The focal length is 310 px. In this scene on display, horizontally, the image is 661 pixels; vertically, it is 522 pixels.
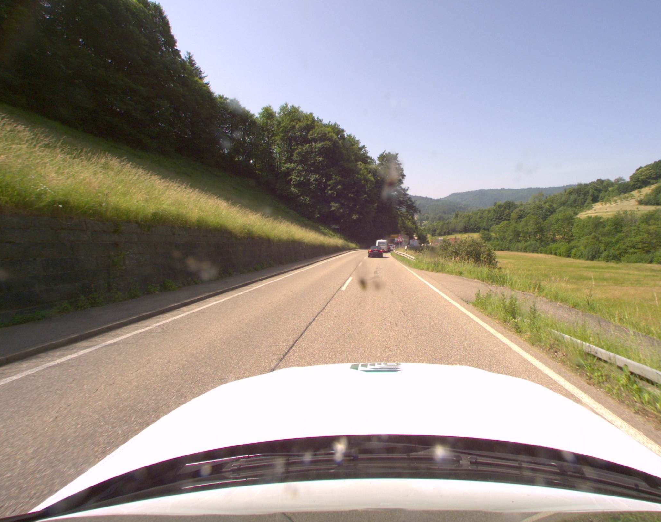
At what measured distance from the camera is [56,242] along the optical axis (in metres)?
7.37

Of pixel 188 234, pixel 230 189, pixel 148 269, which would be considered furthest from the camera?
pixel 230 189

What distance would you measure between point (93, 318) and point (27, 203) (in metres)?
2.60

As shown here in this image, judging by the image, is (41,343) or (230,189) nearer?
(41,343)

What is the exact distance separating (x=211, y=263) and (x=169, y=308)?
5315 millimetres

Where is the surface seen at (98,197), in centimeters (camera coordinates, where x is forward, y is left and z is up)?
(885, 584, 165)

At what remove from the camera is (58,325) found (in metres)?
6.41

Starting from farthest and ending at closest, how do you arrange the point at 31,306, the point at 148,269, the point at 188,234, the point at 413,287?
the point at 188,234, the point at 413,287, the point at 148,269, the point at 31,306

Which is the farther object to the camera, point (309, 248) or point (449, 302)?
point (309, 248)

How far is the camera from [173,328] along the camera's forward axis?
6255 millimetres

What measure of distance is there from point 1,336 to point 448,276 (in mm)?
13635

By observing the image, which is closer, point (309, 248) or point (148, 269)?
point (148, 269)

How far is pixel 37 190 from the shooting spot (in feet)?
24.1

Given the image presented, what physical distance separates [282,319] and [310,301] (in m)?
2.12

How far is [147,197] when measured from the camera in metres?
11.7

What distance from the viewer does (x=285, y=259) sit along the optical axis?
71.6 feet

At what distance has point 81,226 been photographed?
8.00 m

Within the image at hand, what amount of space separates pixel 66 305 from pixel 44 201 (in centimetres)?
216

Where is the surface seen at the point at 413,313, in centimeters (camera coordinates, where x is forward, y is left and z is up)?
(672, -185, -114)

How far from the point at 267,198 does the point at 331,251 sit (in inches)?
1216

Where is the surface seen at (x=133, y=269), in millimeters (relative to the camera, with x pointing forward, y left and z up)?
(9298, 5214, -206)

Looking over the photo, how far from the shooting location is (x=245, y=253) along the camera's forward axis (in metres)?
16.6

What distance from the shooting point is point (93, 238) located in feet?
27.0
